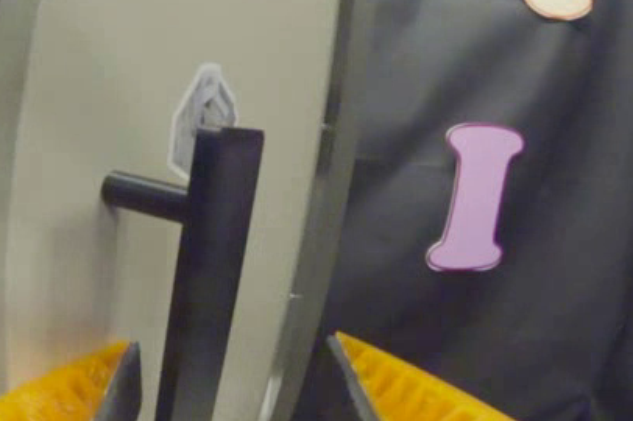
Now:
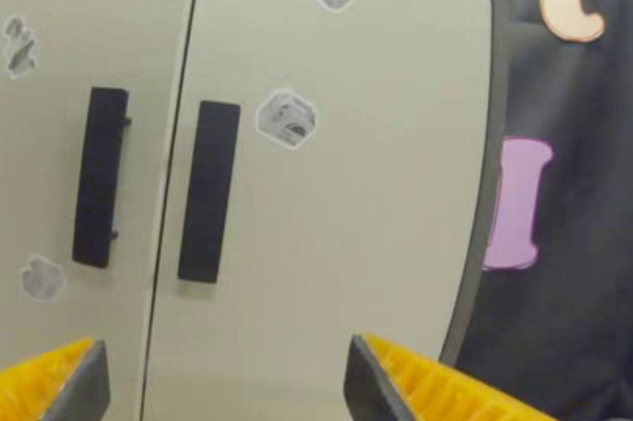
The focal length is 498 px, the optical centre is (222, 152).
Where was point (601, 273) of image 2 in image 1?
[575, 281]
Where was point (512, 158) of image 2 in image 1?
[470, 146]
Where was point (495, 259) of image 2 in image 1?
[448, 259]
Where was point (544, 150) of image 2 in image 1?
[514, 140]
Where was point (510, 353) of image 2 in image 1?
[464, 364]
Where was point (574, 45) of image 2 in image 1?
[556, 24]
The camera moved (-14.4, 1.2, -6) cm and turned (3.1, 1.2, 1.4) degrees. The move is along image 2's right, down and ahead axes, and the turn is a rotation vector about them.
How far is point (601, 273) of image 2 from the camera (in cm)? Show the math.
Match in image 1: (575, 281)
Lens distortion: too large to triangulate
Estimated depth ≈ 82.1 cm
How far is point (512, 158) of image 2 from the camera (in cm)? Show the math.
Match in image 1: (470, 146)
Lens distortion: too large to triangulate
Estimated depth ≈ 85.5 cm
